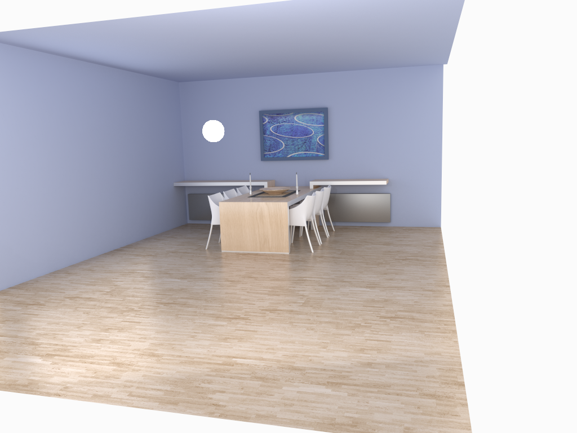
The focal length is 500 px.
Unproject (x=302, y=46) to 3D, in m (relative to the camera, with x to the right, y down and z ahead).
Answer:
(0.18, -2.12, 6.23)

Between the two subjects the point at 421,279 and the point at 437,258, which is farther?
the point at 437,258

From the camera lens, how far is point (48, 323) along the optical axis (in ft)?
14.5

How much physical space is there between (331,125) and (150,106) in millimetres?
3122

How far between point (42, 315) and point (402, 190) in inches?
236

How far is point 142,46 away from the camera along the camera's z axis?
19.4 feet

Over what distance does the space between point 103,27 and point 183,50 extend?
4.68ft

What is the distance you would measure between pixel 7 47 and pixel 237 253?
3697mm

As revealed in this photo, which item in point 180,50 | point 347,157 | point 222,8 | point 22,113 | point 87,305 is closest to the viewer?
point 222,8

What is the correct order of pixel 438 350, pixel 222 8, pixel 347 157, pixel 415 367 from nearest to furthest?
1. pixel 415 367
2. pixel 438 350
3. pixel 222 8
4. pixel 347 157

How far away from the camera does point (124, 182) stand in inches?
306

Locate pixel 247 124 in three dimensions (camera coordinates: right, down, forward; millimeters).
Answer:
(-752, -1686, 9200)

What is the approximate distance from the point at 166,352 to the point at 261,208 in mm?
3393

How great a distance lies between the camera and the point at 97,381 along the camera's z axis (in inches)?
130

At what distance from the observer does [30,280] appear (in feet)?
19.4

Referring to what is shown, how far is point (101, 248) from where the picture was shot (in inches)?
284

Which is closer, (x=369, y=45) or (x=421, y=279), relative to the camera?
(x=421, y=279)

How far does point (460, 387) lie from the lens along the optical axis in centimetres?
309

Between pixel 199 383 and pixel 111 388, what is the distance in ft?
1.83

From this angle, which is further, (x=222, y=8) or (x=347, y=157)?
(x=347, y=157)

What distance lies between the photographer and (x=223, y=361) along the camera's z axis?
356cm

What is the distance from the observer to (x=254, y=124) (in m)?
9.17

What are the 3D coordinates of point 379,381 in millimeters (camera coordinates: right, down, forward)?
(581, 1053, 3193)
